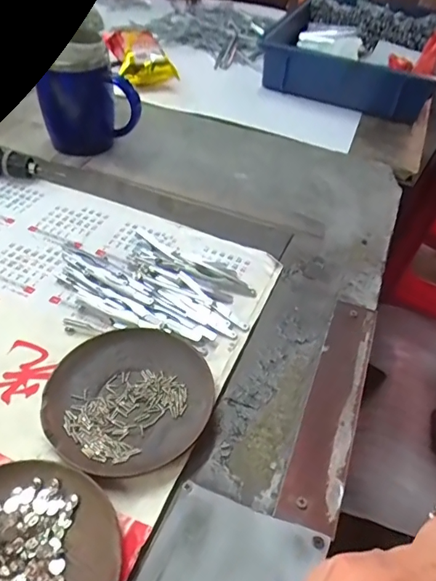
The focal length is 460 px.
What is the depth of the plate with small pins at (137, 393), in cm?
33.1
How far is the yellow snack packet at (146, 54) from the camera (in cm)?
75.5
